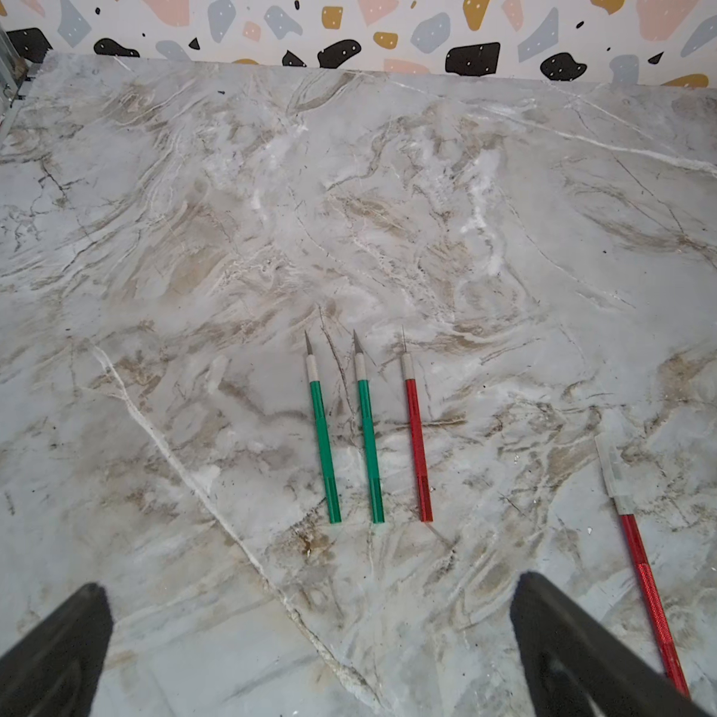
Straight-line range from the fingertips to the outer green knife at x=312, y=369: 22 cm.
